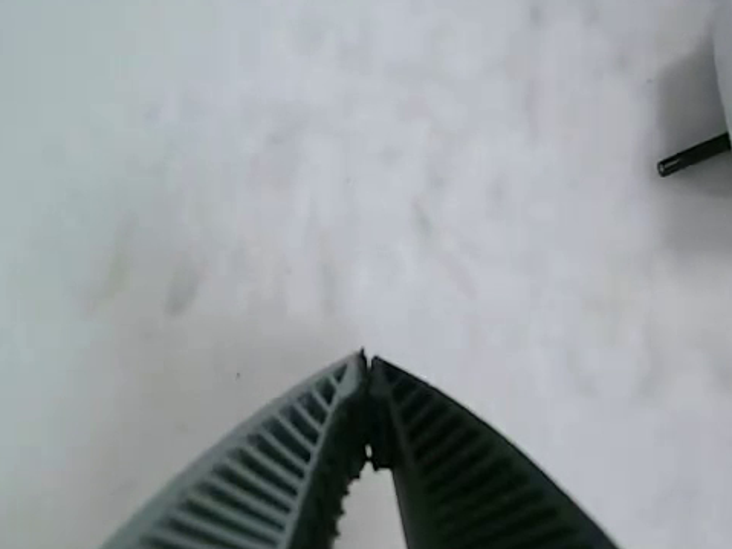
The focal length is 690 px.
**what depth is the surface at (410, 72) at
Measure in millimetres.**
I'd estimate 164 millimetres.

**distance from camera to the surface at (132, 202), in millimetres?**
It's about 177 millimetres away.

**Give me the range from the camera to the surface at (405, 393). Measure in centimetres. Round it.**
Depth: 12 centimetres.

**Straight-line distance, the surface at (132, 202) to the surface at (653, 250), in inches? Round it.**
5 inches

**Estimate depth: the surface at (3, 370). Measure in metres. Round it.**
I'd say 0.18 metres.

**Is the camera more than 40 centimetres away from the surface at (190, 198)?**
nope

